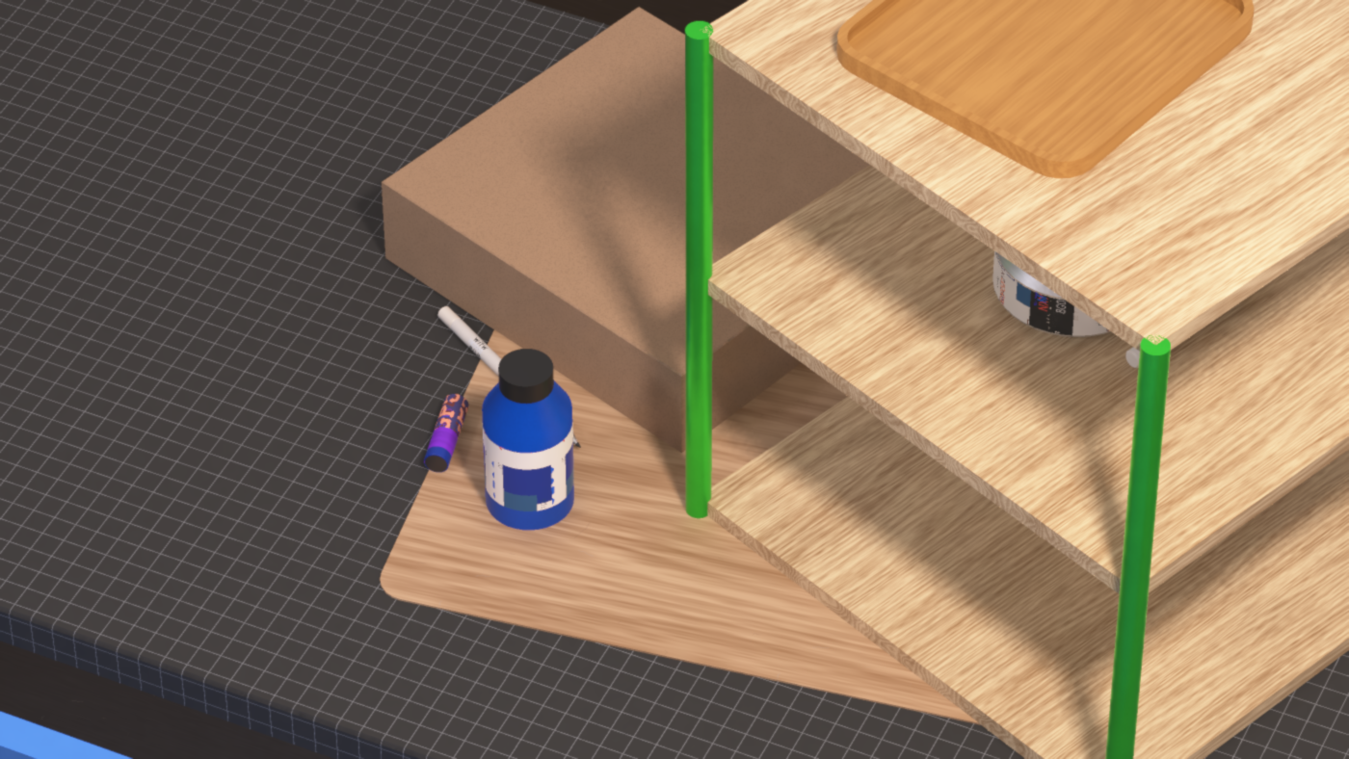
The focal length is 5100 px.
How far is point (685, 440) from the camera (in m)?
2.798
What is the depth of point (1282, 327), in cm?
268.1
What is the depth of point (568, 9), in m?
4.595
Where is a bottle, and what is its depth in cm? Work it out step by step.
Position in the image: (528, 444)
Opposite edges: (483, 441), (572, 438)
Span in pixels = sqrt((572 - 483)^2 + (441 - 438)^2) = 89 px
Actual span ≈ 4.9 cm
Distance from the camera = focal length * actual span / span in pixels = 5100 * 4.9 / 89 = 280.8 cm
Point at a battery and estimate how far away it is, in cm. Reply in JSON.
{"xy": [446, 433], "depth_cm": 286.0}
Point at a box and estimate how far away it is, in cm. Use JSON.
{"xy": [605, 219], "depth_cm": 291.8}
